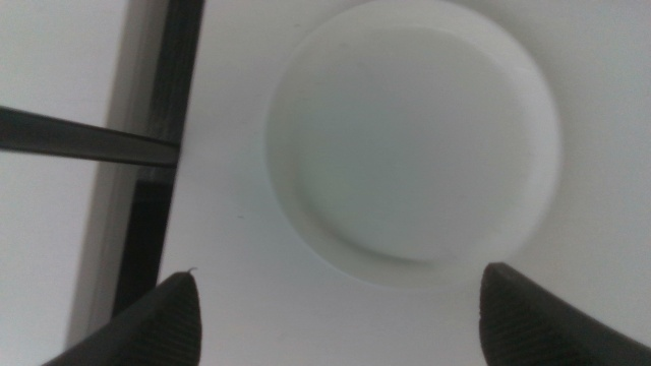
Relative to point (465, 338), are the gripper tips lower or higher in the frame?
Higher
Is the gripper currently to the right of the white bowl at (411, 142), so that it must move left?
No
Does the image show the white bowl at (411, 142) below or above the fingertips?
Above
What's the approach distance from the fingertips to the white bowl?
Around 19 cm
